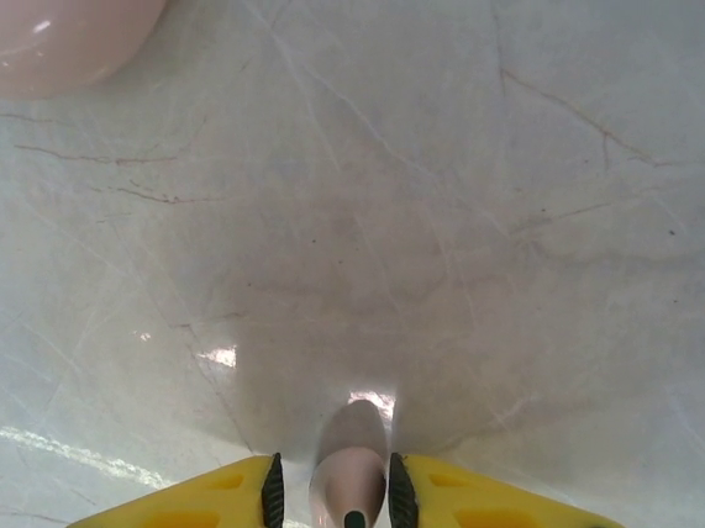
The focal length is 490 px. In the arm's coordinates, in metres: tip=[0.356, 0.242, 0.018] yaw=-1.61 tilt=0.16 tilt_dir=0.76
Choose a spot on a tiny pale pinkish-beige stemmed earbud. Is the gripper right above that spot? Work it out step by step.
Tiny pale pinkish-beige stemmed earbud: at (352, 495)
Going straight down, the gripper lands at: (335, 480)
Gap right in the image ≈ 0.004 m
Gap up in the image ≈ 0.001 m
Image right, in the arm's axes = (cos(yaw), sin(yaw)) = (cos(-1.61), sin(-1.61)) = (-0.039, -0.999)
Image up, in the arm's axes = (-sin(yaw), cos(yaw)) = (0.999, -0.039)
Move = gap right · image right + gap up · image up = 0.004 · (-0.039, -0.999) + 0.001 · (0.999, -0.039) = (0.001, -0.004) m
Goal = tip + move = (0.356, 0.242) + (0.001, -0.004) = (0.357, 0.238) m
Distance to move = √(0.001² + (-0.004)²) = 0.004 m
Lined up (within 0.02 m)? 0.004 < 0.02, so yes
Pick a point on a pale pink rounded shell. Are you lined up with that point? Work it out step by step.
Pale pink rounded shell: at (38, 37)
Going straight down, the gripper lands at: (335, 480)
Gap right in the image ≈ -0.033 m
Gap up in the image ≈ 0.075 m
Image right, in the arm's axes = (cos(yaw), sin(yaw)) = (cos(-1.61), sin(-1.61)) = (-0.039, -0.999)
Image up, in the arm's axes = (-sin(yaw), cos(yaw)) = (0.999, -0.039)
Move = gap right · image right + gap up · image up = -0.033 · (-0.039, -0.999) + 0.075 · (0.999, -0.039) = (0.076, 0.030) m
Goal = tip + move = (0.356, 0.242) + (0.076, 0.030) = (0.432, 0.272) m
Distance to move = √(0.076² + 0.030²) = 0.082 m
Lined up (within 0.02 m)? 0.082 ≥ 0.02, so no
